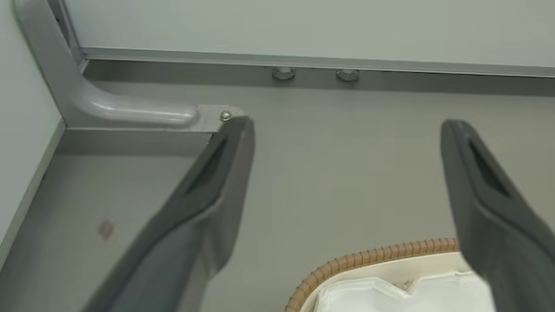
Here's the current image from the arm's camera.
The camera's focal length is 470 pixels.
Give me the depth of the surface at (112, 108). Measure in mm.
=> 573mm
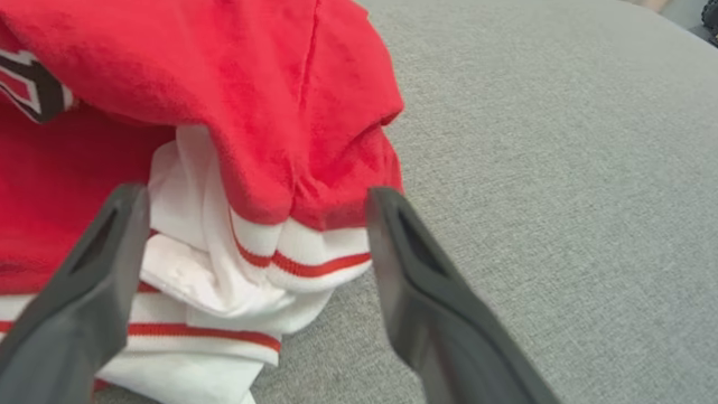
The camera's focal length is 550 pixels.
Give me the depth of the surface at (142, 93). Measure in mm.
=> 116mm
